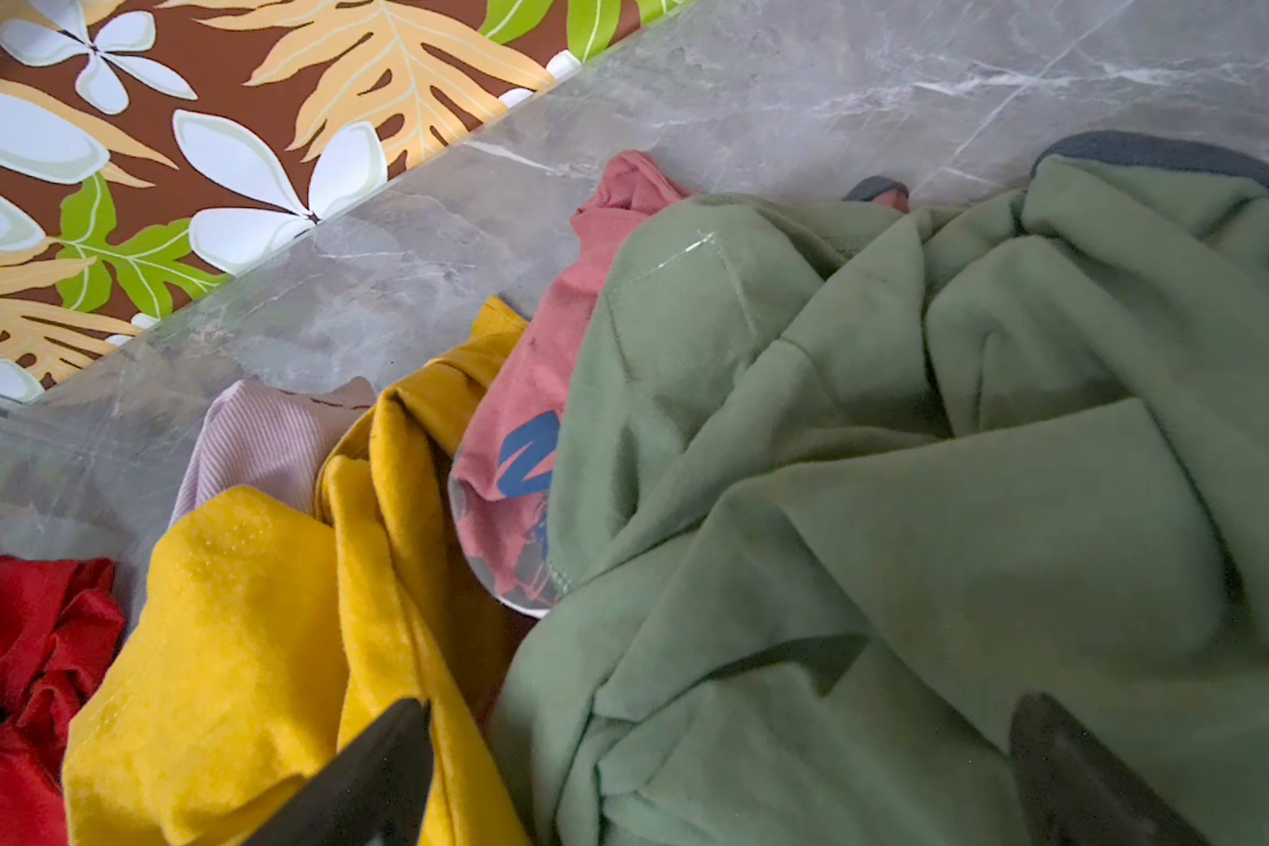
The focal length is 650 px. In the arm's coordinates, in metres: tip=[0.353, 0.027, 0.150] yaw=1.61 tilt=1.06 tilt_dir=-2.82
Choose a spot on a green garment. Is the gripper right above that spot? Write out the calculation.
Green garment: at (1136, 452)
Spot straight below the gripper: (820, 744)
Error right in the picture ≈ 0.071 m
Error up in the picture ≈ 0.047 m
Picture right, in the arm's axes = (cos(yaw), sin(yaw)) = (cos(1.61), sin(1.61)) = (-0.039, 0.999)
Picture up, in the arm's axes = (-sin(yaw), cos(yaw)) = (-0.999, -0.039)
Move = error right · picture right + error up · picture up = 0.071 · (-0.039, 0.999) + 0.047 · (-0.999, -0.039) = (-0.050, 0.069) m
Goal = tip + move = (0.353, 0.027) + (-0.050, 0.069) = (0.303, 0.096) m
Distance to move = √((-0.050)² + 0.069²) = 0.085 m
Lined up (within 0.02 m)? 0.085 ≥ 0.02, so no
